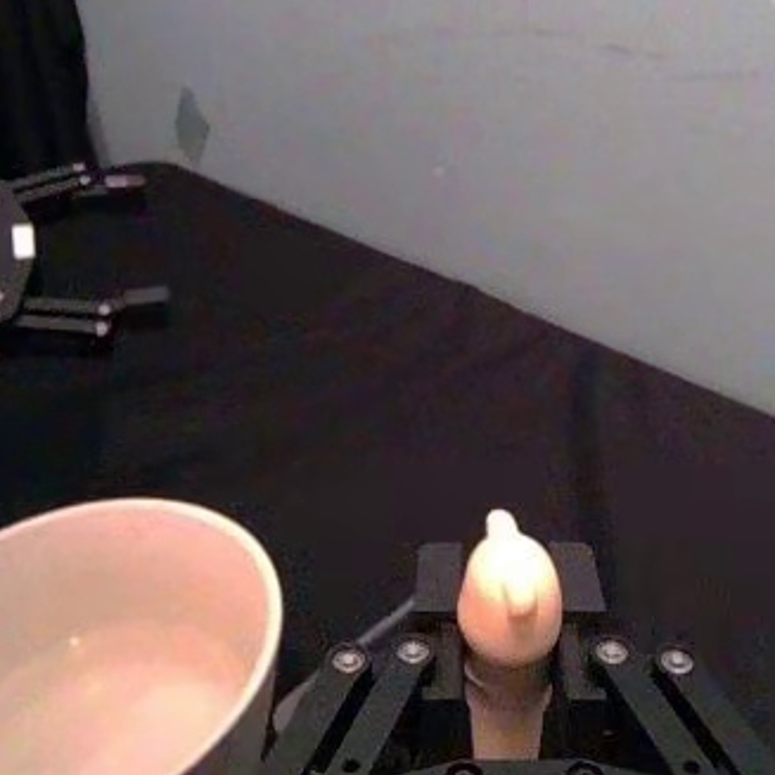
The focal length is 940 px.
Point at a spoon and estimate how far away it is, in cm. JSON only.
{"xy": [506, 593], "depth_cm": 13.6}
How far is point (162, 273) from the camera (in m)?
0.685
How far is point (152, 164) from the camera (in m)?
0.900
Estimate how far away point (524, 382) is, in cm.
52.0
